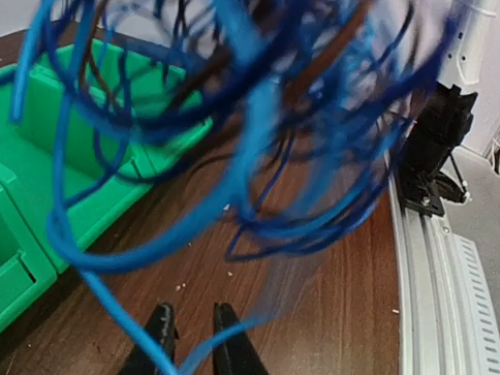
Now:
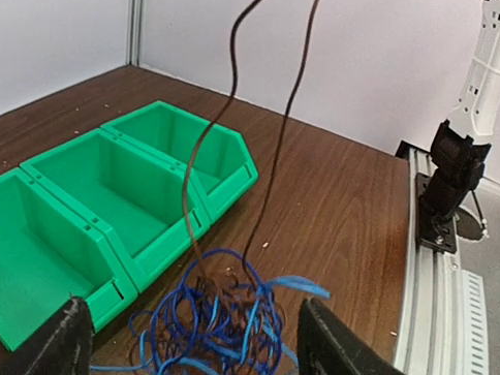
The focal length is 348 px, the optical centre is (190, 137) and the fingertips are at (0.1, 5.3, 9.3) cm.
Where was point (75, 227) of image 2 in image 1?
out of view
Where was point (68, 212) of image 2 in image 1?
out of view
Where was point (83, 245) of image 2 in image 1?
out of view
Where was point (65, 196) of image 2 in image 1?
out of view
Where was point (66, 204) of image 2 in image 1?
out of view
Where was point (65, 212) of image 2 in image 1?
out of view
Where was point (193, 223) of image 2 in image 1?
[132, 176]
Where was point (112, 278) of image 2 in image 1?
[17, 251]
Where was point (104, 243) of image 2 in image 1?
[5, 198]
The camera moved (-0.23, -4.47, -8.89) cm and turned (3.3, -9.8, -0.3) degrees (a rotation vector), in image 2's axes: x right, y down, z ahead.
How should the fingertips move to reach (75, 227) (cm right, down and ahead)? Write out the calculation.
In image 1: out of view, so can't triangulate
Estimated depth ≈ 28.7 cm
Right of the camera ≈ -10.0 cm
Down from the camera ≈ 7.9 cm
From the fingertips = (right, down, depth) - fingertips = (-10.0, 7.9, 28.7) - (0.1, 5.3, 9.3) = (-10.1, 2.6, 19.4) cm
If I closed now, would that point be between the fingertips? no
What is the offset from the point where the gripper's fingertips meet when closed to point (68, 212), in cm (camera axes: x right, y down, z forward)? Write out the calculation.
In image 1: out of view, so can't triangulate
Estimated depth ≈ 29.8 cm
Right of the camera ≈ -11.0 cm
Down from the camera ≈ 6.8 cm
From the fingertips = (right, down, depth) - fingertips = (-11.0, 6.8, 29.8) - (0.1, 5.3, 9.3) = (-11.1, 1.5, 20.5) cm
If I closed now, would that point be between the fingertips? no
